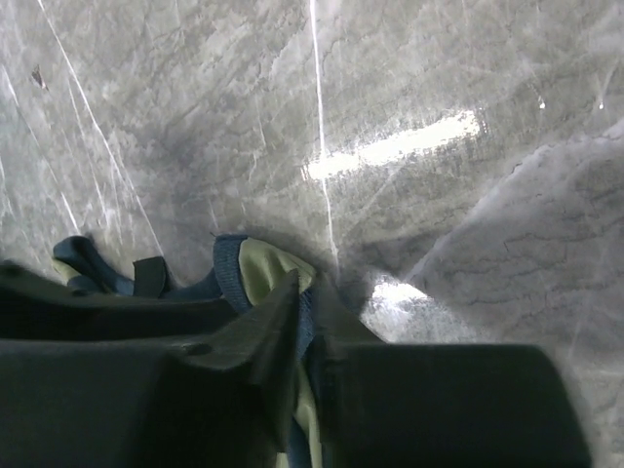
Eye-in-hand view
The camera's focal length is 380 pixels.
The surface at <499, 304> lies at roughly 130 mm from the camera.
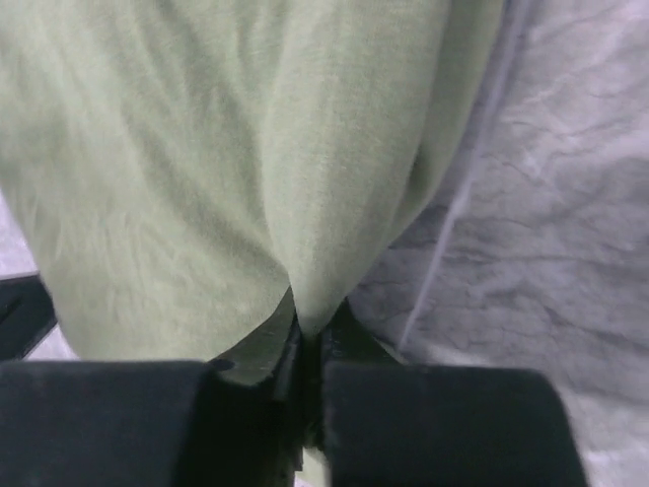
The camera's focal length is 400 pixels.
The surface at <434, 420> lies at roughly 31 mm from the camera.
